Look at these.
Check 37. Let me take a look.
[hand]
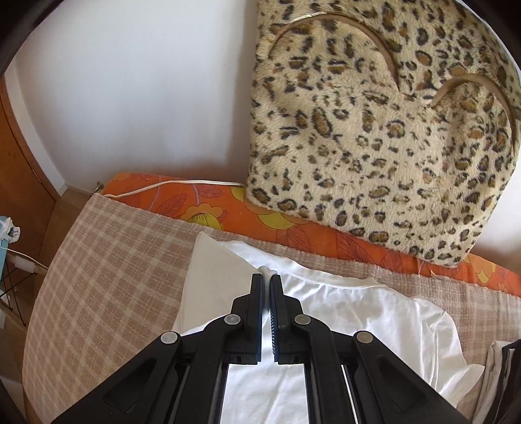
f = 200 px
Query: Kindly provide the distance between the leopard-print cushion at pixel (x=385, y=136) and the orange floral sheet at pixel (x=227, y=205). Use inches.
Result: 8.5
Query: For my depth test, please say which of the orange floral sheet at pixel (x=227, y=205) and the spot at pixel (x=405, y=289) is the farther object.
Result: orange floral sheet at pixel (x=227, y=205)
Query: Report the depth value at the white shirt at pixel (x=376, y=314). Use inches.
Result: 6.4
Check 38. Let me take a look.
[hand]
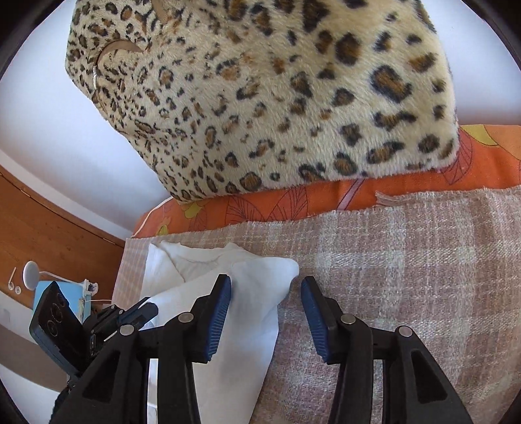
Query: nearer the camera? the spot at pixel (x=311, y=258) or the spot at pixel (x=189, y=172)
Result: spot at pixel (x=311, y=258)
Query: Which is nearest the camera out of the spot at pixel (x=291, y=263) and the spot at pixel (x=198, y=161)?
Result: spot at pixel (x=291, y=263)
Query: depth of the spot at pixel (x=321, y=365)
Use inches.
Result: 3.5
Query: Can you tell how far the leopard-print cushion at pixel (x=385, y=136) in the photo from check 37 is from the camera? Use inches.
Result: 7.4
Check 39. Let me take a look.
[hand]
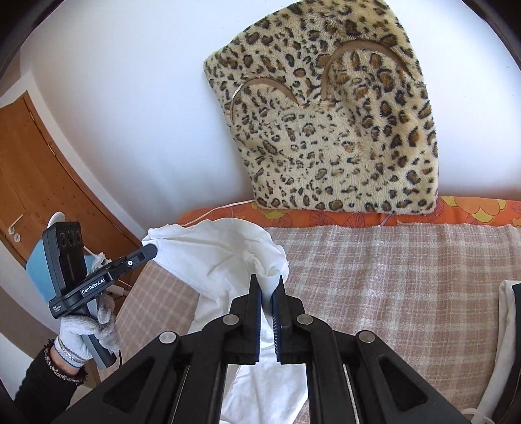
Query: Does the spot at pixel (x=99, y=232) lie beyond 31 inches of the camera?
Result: yep
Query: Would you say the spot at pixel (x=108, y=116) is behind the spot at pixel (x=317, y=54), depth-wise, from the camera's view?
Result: yep
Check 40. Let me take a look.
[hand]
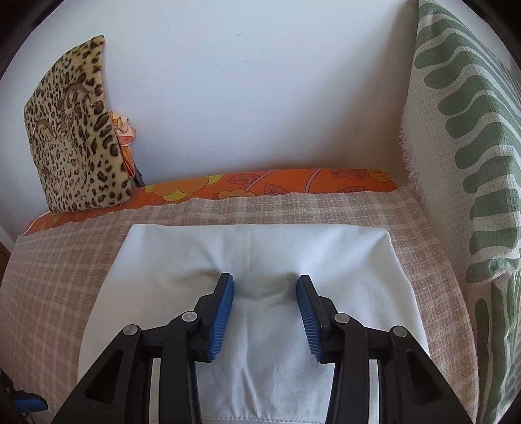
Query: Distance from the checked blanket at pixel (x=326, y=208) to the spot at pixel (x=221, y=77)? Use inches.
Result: 10.8
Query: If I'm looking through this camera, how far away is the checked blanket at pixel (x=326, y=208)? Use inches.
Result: 10.5
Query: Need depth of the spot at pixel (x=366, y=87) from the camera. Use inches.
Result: 11.3
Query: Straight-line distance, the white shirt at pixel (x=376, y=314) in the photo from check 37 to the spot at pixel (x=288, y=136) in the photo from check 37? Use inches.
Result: 8.7
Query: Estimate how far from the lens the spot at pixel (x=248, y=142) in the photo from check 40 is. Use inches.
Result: 14.9
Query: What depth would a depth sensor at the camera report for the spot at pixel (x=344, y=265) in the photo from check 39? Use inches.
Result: 10.2
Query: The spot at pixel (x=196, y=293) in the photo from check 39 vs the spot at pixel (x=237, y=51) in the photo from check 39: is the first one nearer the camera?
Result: nope
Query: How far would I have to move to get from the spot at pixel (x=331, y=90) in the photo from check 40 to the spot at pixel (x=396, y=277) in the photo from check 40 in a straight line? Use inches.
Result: 12.7
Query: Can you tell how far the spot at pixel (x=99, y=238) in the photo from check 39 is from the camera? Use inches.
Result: 48.3
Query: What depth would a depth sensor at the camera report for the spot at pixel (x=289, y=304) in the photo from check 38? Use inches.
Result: 4.8
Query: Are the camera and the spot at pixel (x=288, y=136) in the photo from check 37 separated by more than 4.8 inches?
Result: yep
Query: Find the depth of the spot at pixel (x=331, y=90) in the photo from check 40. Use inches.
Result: 11.8
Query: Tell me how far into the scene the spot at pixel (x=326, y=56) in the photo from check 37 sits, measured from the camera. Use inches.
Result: 6.4
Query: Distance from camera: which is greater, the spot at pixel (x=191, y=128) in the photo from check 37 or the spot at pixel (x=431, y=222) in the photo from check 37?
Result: spot at pixel (x=191, y=128) in the photo from check 37
